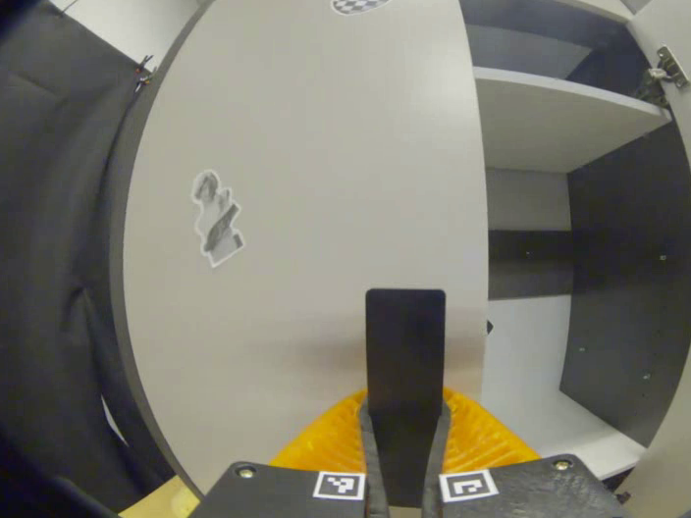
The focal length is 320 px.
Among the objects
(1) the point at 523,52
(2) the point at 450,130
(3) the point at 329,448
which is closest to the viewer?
(3) the point at 329,448

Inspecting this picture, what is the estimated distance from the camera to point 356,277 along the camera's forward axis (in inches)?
6.94

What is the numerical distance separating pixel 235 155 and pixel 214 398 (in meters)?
0.19

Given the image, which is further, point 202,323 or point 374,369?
point 202,323

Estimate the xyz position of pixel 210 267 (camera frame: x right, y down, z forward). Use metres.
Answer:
(-0.089, 0.007, 0.193)

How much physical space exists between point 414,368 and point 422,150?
13.6 cm

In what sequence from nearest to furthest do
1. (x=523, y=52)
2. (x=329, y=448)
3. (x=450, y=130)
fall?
1. (x=329, y=448)
2. (x=450, y=130)
3. (x=523, y=52)

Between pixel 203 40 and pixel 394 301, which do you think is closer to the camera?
pixel 394 301

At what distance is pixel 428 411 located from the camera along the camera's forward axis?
4.59 inches

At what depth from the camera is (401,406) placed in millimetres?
119

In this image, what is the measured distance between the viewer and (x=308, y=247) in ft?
0.59

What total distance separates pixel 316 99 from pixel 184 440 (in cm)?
32.6

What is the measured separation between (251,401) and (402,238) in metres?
0.16

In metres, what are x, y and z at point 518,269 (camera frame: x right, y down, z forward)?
(0.278, 0.022, 0.453)

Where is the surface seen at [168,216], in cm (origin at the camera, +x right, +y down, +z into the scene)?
(-13.1, -3.2, 20.2)

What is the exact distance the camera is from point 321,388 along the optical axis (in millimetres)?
181

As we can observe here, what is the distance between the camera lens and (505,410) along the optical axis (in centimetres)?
43.4

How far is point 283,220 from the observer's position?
0.607 ft

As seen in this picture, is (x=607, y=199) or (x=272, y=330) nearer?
(x=272, y=330)

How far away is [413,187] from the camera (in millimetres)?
172

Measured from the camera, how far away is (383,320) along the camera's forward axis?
123 millimetres

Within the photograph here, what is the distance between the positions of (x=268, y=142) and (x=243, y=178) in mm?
31

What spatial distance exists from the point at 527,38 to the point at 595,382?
0.60m
